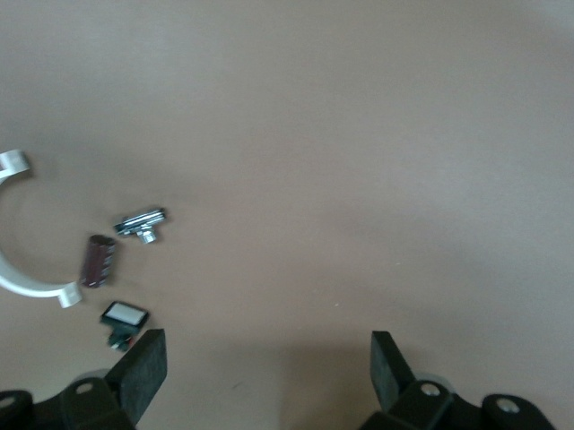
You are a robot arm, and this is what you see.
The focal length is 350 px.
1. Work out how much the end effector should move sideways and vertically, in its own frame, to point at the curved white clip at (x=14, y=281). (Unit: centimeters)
33.6 cm to the left, 4.1 cm down
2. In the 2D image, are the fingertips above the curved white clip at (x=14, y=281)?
no
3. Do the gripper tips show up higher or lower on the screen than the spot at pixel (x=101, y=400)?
higher
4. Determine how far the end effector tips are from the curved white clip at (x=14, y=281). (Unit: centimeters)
about 43.1 cm
